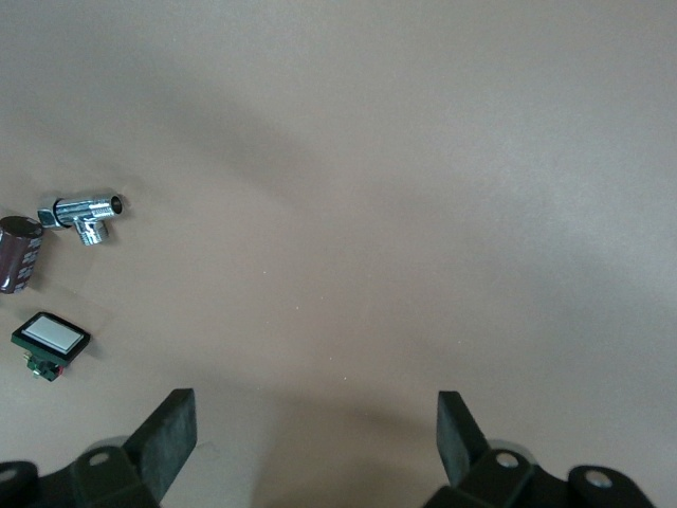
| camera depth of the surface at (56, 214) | 12.4 inches |
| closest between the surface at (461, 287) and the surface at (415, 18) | the surface at (415, 18) |
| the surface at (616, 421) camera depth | 15.4 inches |
